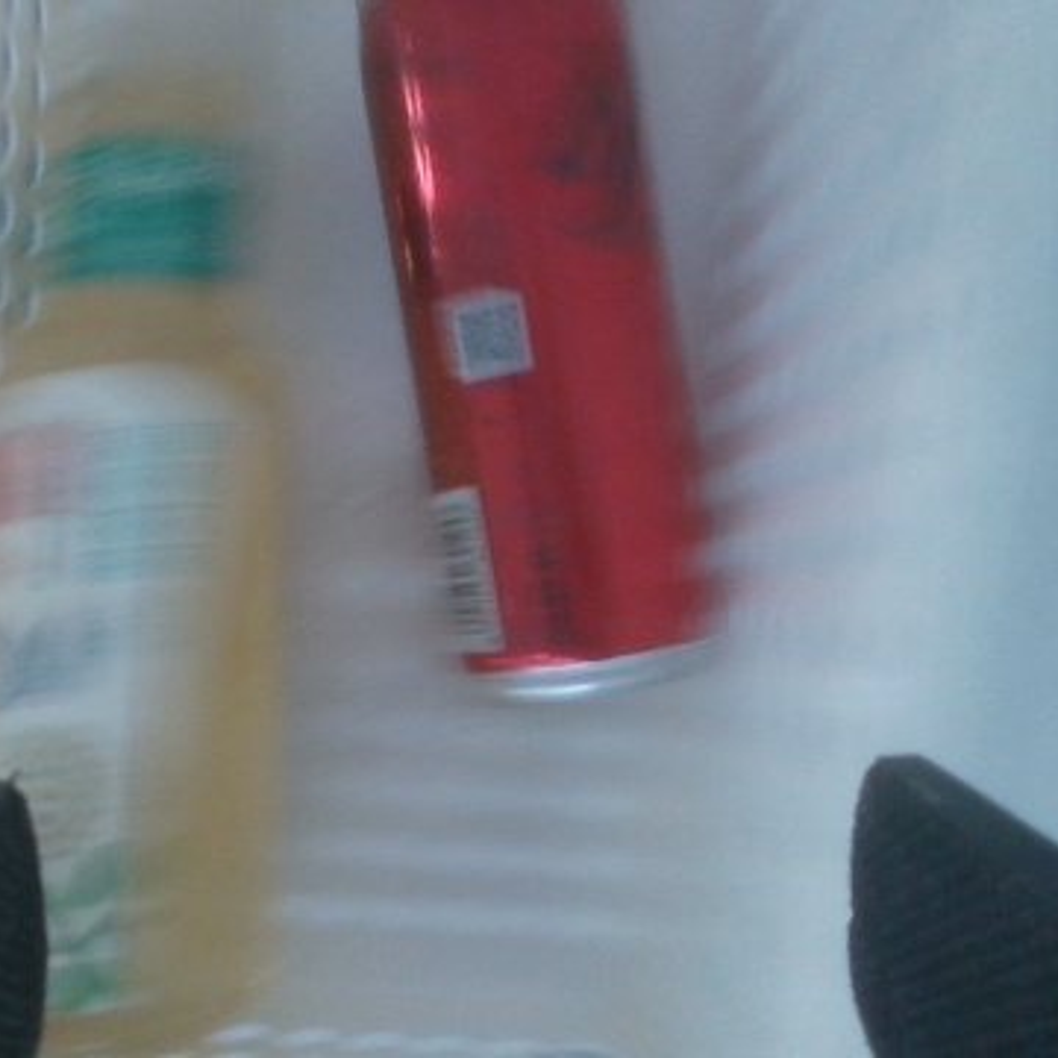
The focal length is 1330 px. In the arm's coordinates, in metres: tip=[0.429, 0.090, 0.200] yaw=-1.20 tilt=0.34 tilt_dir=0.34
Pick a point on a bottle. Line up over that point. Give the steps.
Bottle: pixel (116, 621)
Where the gripper would land: (418, 651)
Offset right in the image ≈ -0.050 m
Offset up in the image ≈ 0.016 m
Image right, in the arm's axes = (cos(yaw), sin(yaw)) = (cos(-1.20), sin(-1.20)) = (0.362, -0.932)
Image up, in the arm's axes = (-sin(yaw), cos(yaw)) = (0.932, 0.362)
Move = offset right × image right + offset up × image up = -0.050 × (0.362, -0.932) + 0.016 × (0.932, 0.362) = (-0.003, 0.052) m
New position = tip + move = (0.429, 0.090) + (-0.003, 0.052) = (0.426, 0.142) m
Distance to move = √((-0.003)² + 0.052²) = 0.052 m
Lined up already (within 0.02 m)? 0.052 ≥ 0.02, so no
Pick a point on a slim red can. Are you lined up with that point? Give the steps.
Slim red can: pixel (501, 86)
Where the gripper would land: (418, 651)
Offset right in the image ≈ 0.018 m
Offset up in the image ≈ 0.107 m
Image right, in the arm's axes = (cos(yaw), sin(yaw)) = (cos(-1.20), sin(-1.20)) = (0.362, -0.932)
Image up, in the arm's axes = (-sin(yaw), cos(yaw)) = (0.932, 0.362)
Move = offset right × image right + offset up × image up = 0.018 × (0.362, -0.932) + 0.107 × (0.932, 0.362) = (0.106, 0.022) m
New position = tip + move = (0.429, 0.090) + (0.106, 0.022) = (0.535, 0.112) m
Distance to move = √(0.106² + 0.022²) = 0.108 m
Lined up (within 0.02 m)? 0.108 ≥ 0.02, so no
